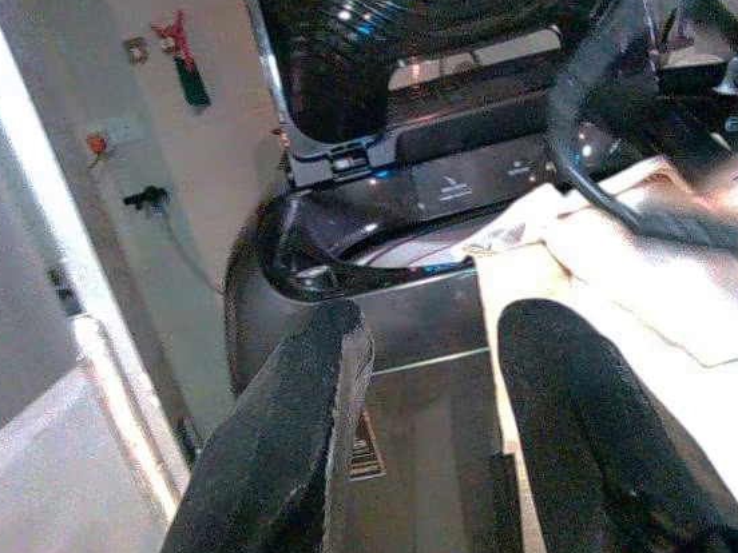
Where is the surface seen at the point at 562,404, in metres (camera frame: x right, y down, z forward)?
(0.025, 0.017, 0.070)

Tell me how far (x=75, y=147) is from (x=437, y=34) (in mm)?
453

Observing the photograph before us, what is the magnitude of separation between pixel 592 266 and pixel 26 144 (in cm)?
30.7

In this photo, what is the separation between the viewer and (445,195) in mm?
707

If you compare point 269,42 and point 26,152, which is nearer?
point 26,152

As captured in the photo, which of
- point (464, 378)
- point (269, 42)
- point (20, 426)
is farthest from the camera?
point (269, 42)

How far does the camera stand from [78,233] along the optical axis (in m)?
0.30

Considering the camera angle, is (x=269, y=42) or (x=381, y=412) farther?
(x=269, y=42)

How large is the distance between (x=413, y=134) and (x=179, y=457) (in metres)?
0.48

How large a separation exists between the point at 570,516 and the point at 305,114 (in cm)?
62.6

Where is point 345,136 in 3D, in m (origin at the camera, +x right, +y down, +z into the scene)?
(-0.028, -0.170, 0.661)

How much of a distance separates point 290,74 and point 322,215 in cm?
16.9

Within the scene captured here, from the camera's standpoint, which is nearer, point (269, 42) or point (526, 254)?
point (526, 254)

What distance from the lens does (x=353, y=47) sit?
618 millimetres

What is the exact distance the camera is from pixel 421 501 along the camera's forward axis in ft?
1.18

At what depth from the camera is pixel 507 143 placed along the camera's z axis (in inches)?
27.22

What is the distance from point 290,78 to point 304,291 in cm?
37.4

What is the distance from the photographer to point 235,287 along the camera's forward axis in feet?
1.14

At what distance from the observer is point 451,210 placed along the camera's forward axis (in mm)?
713

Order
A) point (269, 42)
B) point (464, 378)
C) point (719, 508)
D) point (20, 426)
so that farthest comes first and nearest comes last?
point (269, 42)
point (464, 378)
point (20, 426)
point (719, 508)

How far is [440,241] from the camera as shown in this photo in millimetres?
732

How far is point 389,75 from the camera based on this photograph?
2.059ft

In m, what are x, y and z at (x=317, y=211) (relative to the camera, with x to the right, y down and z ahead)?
(-0.062, -0.078, 0.659)
